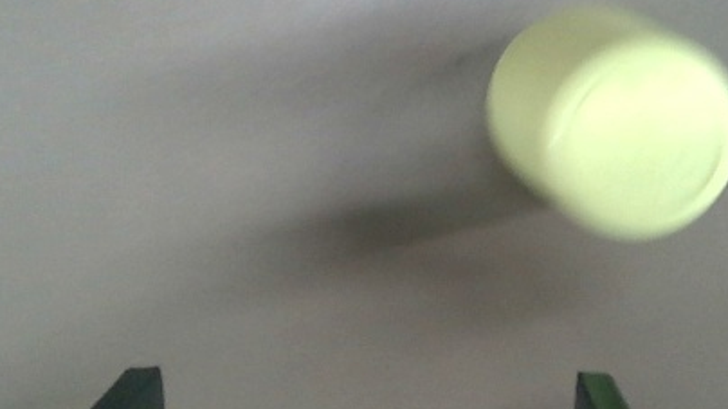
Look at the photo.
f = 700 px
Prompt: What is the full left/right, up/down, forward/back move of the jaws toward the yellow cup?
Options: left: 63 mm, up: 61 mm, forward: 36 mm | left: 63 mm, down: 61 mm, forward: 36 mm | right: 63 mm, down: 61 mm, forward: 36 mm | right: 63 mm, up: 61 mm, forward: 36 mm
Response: right: 63 mm, up: 61 mm, forward: 36 mm

